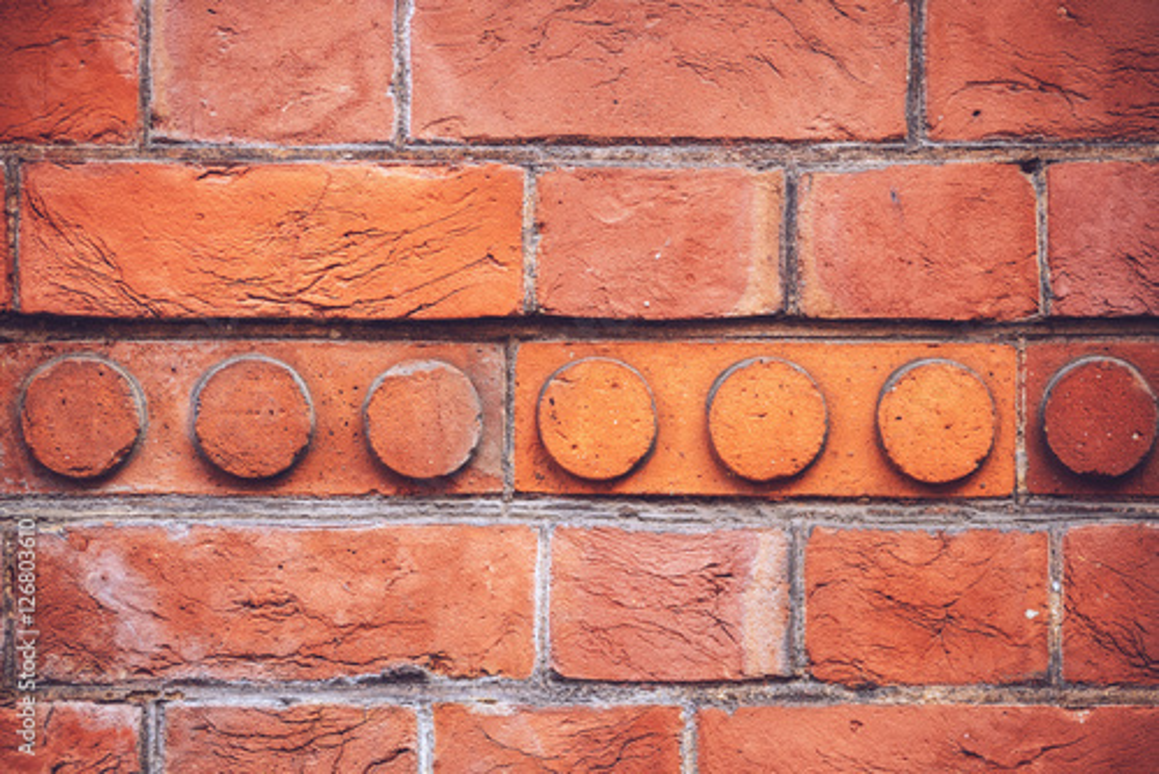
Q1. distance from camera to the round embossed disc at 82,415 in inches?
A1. 15.2 inches

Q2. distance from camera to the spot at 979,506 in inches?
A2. 15.3 inches

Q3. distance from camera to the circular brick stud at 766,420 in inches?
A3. 15.2 inches

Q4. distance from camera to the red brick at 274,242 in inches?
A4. 15.2 inches

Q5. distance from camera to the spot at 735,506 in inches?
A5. 15.4 inches

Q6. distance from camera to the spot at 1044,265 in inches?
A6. 15.1 inches

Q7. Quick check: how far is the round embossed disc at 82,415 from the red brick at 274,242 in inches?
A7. 4.5 inches

